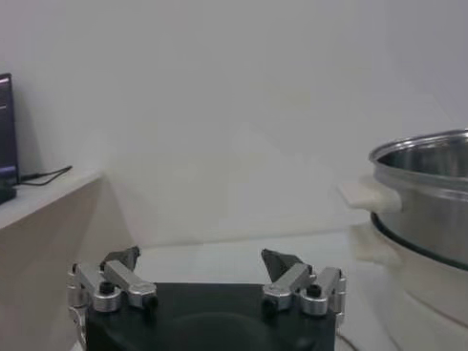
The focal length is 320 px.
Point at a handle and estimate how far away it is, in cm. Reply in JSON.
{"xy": [367, 196], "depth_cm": 30.9}
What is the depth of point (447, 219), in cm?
24.8
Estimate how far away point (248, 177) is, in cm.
67.2
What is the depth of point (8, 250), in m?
0.823
